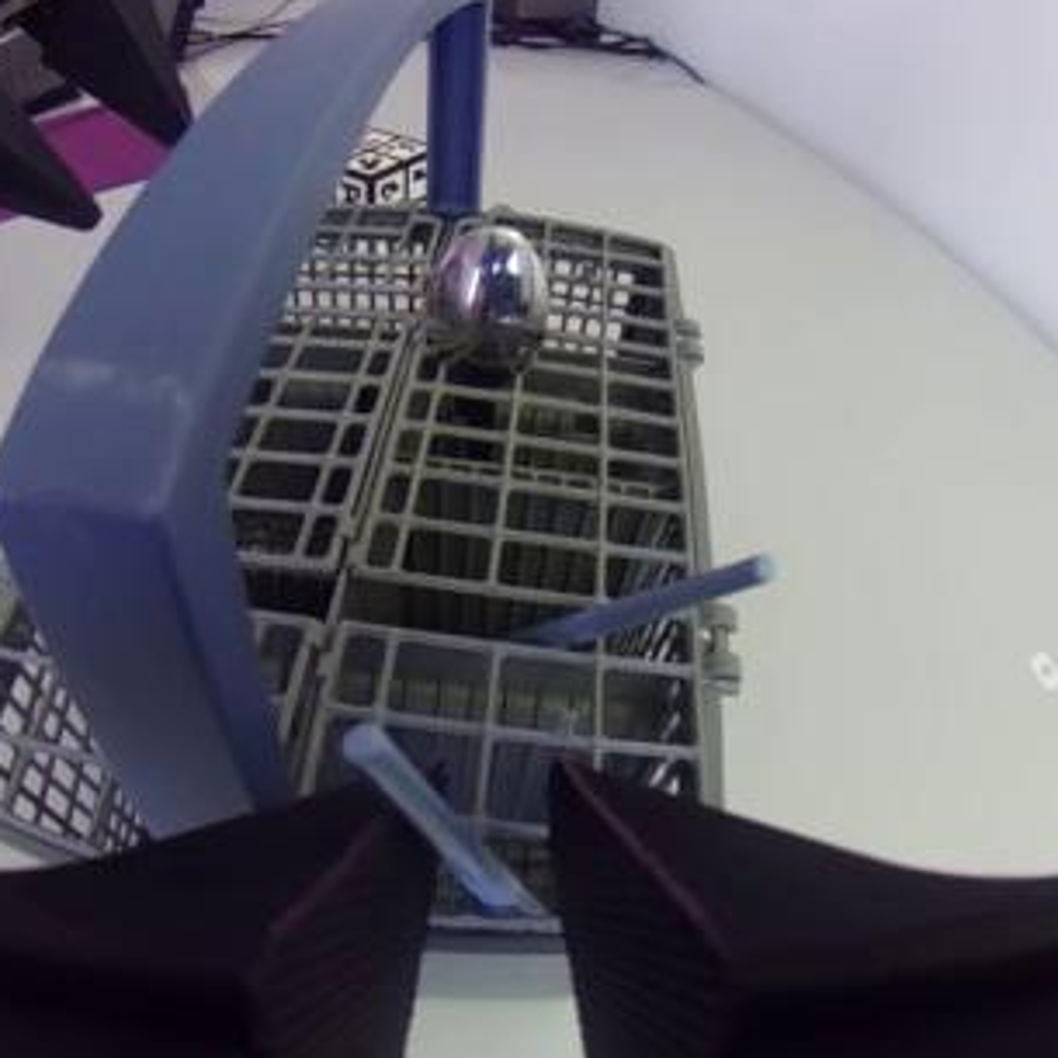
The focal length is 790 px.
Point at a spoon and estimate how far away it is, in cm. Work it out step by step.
Location: (483, 282)
Edge pixels: (427, 286), (547, 306)
Apparent span = √((547 - 427)² + (306 - 286)²) = 122 px
Actual span ≈ 3.0 cm
Depth = focal length × actual span / apparent span = 790 × 3.0 / 122 = 19.4 cm
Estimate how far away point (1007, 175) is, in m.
0.469
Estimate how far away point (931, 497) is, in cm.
35.8
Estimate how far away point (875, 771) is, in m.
0.265
